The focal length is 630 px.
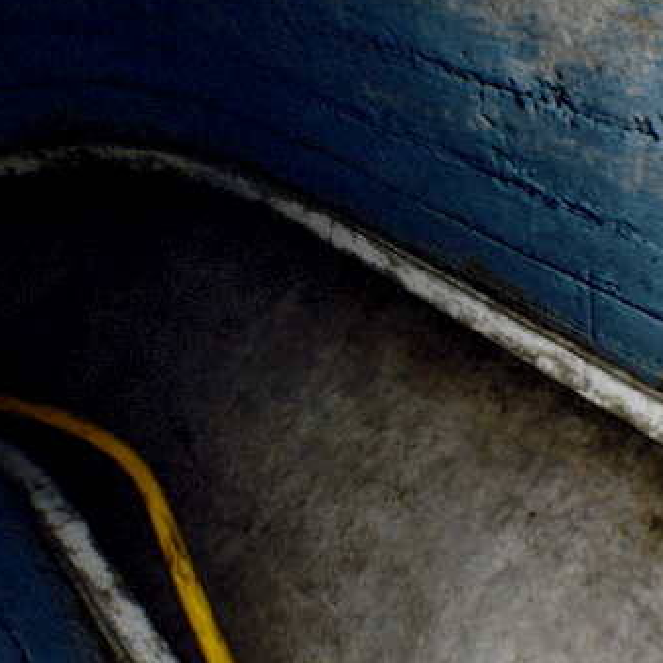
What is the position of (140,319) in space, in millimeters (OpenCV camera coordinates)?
(-918, -74, 3057)

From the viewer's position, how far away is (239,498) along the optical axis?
97.0 inches

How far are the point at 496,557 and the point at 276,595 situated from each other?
0.75m

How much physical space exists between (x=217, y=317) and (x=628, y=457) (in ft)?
5.75

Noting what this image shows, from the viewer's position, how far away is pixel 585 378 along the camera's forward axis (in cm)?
213

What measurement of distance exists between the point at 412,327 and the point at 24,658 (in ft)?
5.31

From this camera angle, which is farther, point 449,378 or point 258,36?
point 449,378

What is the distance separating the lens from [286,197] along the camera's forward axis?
2924 millimetres

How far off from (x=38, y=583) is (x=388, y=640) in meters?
1.13

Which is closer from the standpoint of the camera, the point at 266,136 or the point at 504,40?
the point at 504,40

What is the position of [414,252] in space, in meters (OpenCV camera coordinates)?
(0.33, -0.32, 2.45)

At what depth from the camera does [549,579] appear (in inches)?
78.7

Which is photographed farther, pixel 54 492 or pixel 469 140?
pixel 54 492

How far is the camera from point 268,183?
2.95m

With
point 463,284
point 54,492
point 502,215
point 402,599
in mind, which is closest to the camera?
point 502,215

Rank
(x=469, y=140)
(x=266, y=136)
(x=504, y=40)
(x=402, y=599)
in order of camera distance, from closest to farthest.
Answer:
(x=504, y=40) < (x=469, y=140) < (x=402, y=599) < (x=266, y=136)

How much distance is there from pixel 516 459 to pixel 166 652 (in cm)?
133

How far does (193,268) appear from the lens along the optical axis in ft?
10.2

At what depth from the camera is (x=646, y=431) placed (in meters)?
2.04

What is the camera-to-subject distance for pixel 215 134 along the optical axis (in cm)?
289

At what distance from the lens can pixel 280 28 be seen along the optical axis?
1.71 meters

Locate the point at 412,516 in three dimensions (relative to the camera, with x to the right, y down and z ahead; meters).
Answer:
(0.27, 0.61, 2.22)

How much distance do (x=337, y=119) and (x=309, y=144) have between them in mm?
357
